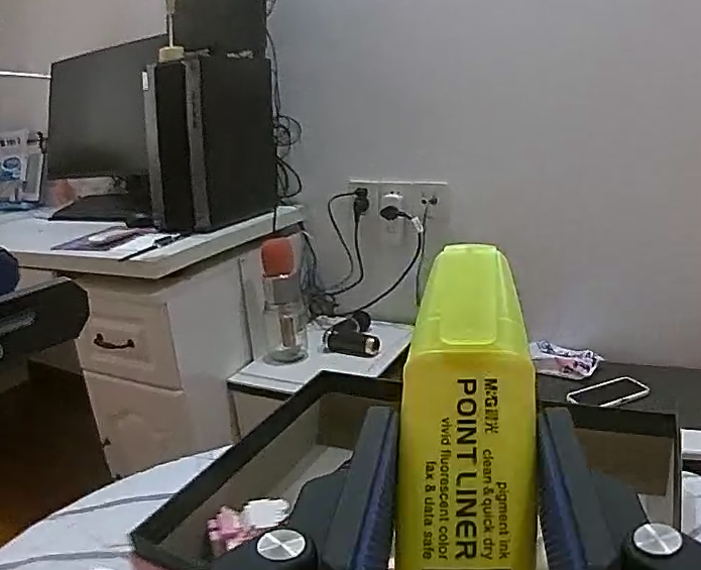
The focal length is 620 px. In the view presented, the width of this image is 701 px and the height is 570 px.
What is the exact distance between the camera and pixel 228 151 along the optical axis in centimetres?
131.2

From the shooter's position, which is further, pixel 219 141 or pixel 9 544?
pixel 219 141

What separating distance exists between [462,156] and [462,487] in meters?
1.306

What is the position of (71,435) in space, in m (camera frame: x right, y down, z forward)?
(-0.983, 0.511, 1.964)

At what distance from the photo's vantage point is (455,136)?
133.9 cm

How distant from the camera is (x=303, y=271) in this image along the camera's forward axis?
1550 mm

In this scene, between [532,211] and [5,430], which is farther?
[5,430]

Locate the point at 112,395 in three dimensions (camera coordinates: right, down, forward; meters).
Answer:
(-0.517, 0.234, 1.258)

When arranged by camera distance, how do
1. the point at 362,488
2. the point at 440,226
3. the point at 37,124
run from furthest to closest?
the point at 37,124
the point at 440,226
the point at 362,488

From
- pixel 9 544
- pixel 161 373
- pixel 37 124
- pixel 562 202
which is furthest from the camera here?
pixel 37 124

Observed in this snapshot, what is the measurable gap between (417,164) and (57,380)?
1.778 meters

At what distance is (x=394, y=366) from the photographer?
1343 millimetres

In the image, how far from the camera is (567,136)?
122.9 centimetres

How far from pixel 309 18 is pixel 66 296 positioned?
1404mm

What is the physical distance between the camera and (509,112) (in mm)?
1270

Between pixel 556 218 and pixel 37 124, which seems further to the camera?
pixel 37 124

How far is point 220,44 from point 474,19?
0.554 meters

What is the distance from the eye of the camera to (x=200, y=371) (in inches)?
48.20

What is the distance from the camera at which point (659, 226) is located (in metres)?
1.192

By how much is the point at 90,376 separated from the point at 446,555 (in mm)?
1323

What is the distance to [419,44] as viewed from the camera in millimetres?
1318

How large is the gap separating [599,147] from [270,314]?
2.566 ft

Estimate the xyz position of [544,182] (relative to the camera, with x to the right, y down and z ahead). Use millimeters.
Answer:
(412, -222, 1279)
